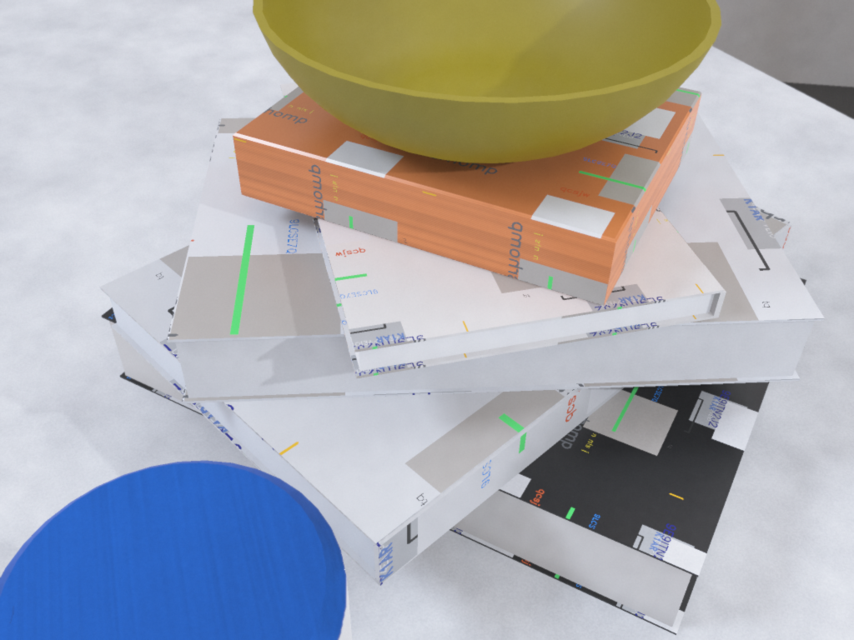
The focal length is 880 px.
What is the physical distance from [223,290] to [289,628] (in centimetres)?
14.5

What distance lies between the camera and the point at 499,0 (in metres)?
0.343

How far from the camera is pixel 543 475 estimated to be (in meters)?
0.298

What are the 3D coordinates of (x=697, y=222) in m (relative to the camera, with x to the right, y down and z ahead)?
(0.100, -0.036, 0.326)

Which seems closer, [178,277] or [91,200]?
[178,277]

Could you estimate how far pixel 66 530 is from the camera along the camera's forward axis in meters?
0.190

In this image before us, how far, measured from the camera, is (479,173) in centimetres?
28.0

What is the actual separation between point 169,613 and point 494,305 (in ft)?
0.442

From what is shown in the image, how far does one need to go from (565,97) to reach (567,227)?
42 mm

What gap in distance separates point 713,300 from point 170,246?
0.284 meters

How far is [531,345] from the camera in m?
0.272

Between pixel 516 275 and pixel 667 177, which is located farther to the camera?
pixel 667 177

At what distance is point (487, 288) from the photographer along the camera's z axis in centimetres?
27.6

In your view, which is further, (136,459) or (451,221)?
(136,459)

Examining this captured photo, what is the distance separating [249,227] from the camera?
0.321 m

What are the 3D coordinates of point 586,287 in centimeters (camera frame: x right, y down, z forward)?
(4.9, -1.0, 26.8)

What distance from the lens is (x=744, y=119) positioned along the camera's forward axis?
563mm
